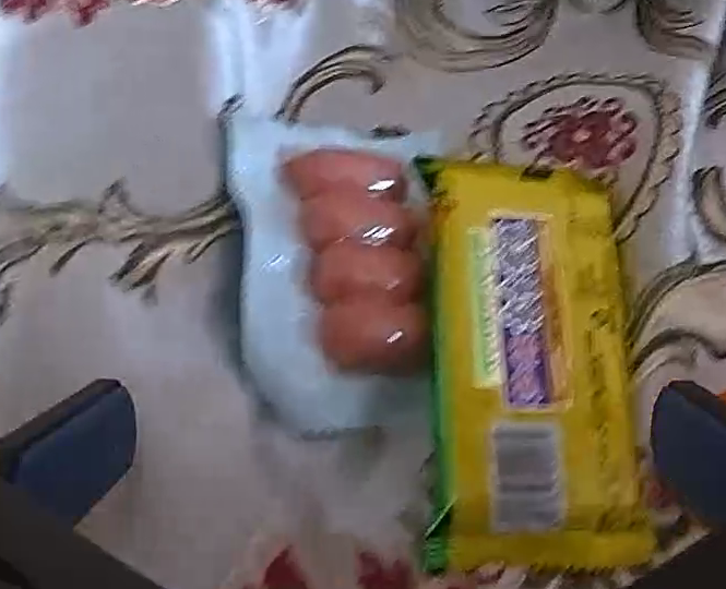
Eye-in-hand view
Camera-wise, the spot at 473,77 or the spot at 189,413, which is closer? spot at 189,413
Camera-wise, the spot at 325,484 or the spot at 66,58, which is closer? spot at 325,484
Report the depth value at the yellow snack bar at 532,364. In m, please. 0.194
